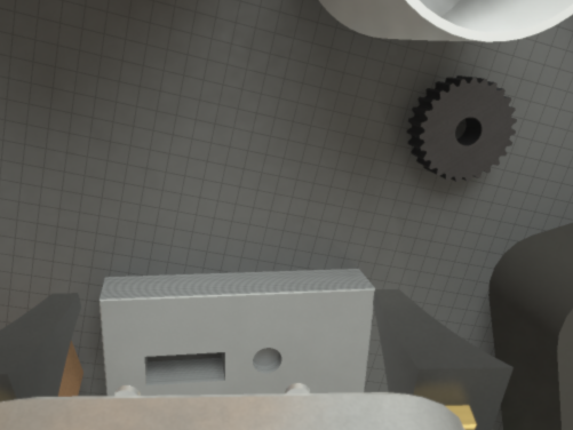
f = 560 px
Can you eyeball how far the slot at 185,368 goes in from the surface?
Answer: 0.020 m.
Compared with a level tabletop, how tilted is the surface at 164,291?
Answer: 90 degrees.
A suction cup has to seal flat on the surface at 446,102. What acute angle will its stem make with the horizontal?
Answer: 89 degrees.
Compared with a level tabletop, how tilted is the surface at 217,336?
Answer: 0 degrees.
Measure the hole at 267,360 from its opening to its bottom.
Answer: 0.006 m.
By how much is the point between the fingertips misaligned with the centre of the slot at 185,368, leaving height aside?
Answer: 0.072 m.
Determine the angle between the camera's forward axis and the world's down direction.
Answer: 21 degrees.
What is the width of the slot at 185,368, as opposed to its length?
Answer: 0.015 m.
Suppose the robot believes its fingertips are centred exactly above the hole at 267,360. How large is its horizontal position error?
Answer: 0.074 m.
